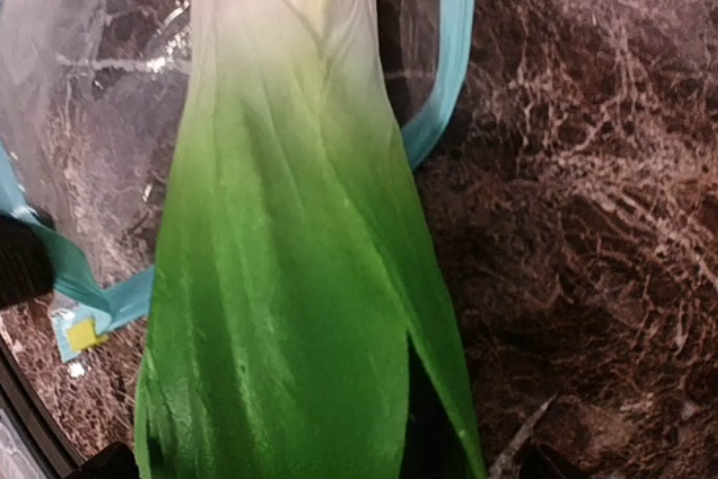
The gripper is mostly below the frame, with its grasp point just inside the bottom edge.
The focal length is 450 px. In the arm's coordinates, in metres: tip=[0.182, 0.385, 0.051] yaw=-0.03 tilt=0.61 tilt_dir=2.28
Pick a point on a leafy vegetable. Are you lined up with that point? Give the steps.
Leafy vegetable: pixel (307, 432)
Spot straight below the gripper: (330, 476)
Error right in the picture ~ 0.007 m (as if seen from straight overhead; perspective puts the point's pixel left of the landing spot)
Error up in the picture ~ 0.022 m
Picture right, in the arm's axes = (cos(yaw), sin(yaw)) = (cos(-0.03), sin(-0.03)) = (1.000, -0.030)
Picture up, in the arm's axes = (-sin(yaw), cos(yaw)) = (0.030, 1.000)
Move = error right * picture right + error up * picture up = 0.007 * (1.000, -0.030) + 0.022 * (0.030, 1.000) = (0.008, 0.022) m
Goal = tip + move = (0.182, 0.385) + (0.008, 0.022) = (0.190, 0.407) m
Length of the move = sqrt(0.008**2 + 0.022**2) = 0.023 m
Lined up (within 0.02 m)? 0.023 >= 0.02, so no
